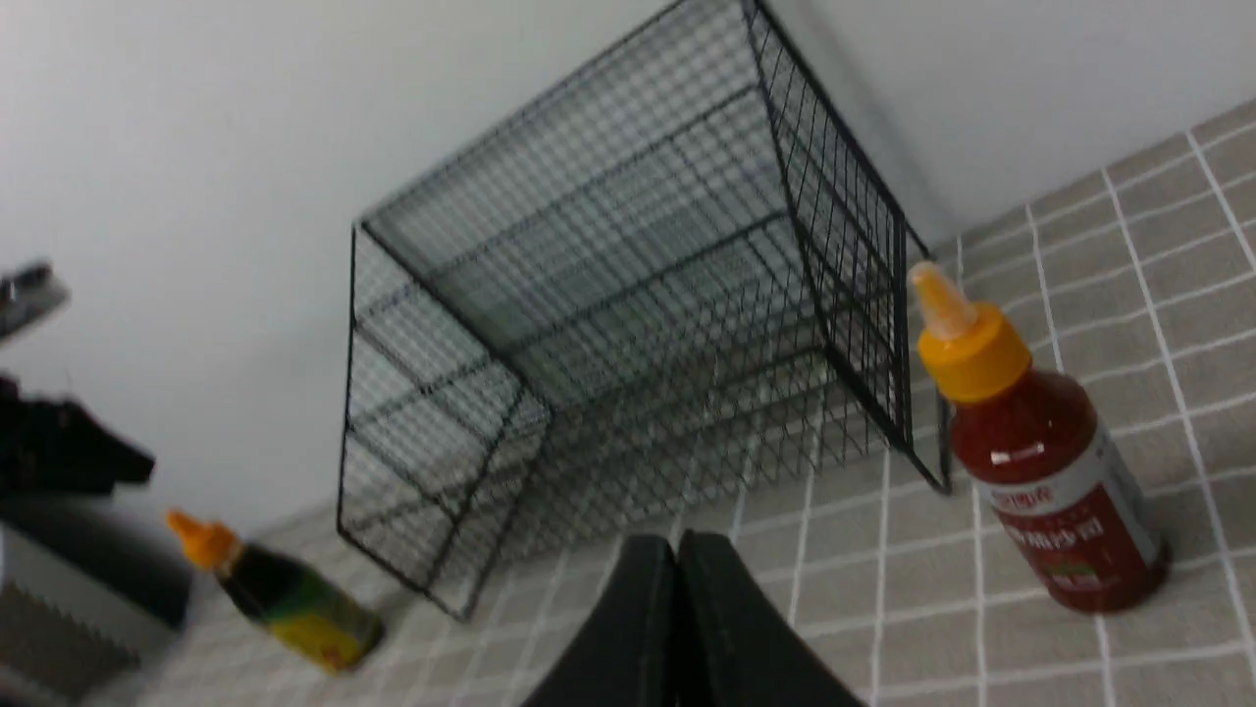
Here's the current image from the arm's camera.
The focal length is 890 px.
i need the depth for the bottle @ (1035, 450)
Approximately 31.1 cm
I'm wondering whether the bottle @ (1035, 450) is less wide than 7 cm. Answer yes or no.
Yes
